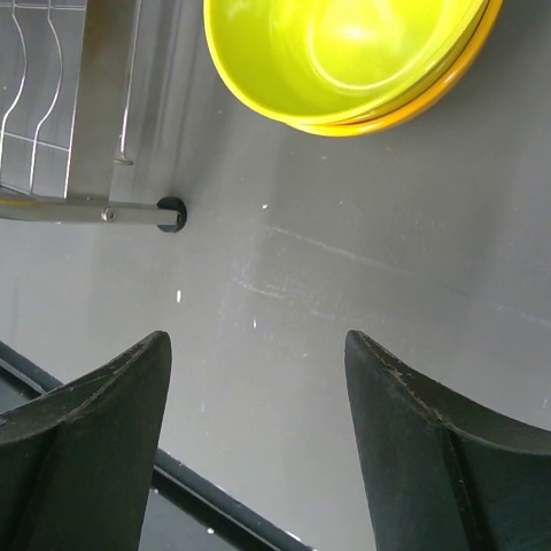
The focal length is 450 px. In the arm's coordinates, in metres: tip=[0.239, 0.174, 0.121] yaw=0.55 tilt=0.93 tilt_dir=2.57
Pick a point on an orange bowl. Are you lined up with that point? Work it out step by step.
Orange bowl: at (441, 92)
Where the gripper would land if lowered vertically: (360, 306)
Gap right in the picture ≈ 0.048 m
Gap up in the picture ≈ 0.088 m
Picture right, in the arm's axes = (cos(yaw), sin(yaw)) = (cos(0.55), sin(0.55)) = (0.853, 0.523)
Picture up, in the arm's axes = (-sin(yaw), cos(yaw)) = (-0.523, 0.853)
Move = gap right × picture right + gap up × picture up = 0.048 × (0.853, 0.523) + 0.088 × (-0.523, 0.853) = (-0.005, 0.100) m
New position = tip + move = (0.239, 0.174) + (-0.005, 0.100) = (0.234, 0.274) m
Length of the move = √((-0.005)² + 0.100²) = 0.100 m
Lined up (within 0.02 m)? 0.100 ≥ 0.02, so no
